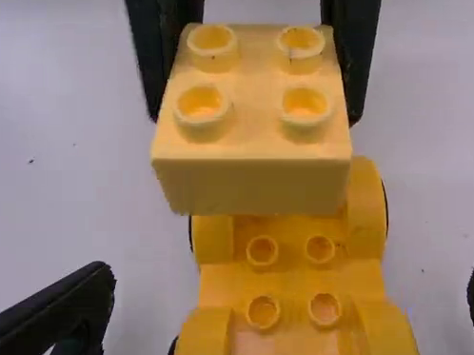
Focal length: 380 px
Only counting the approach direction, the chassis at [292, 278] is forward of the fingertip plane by 6 mm.
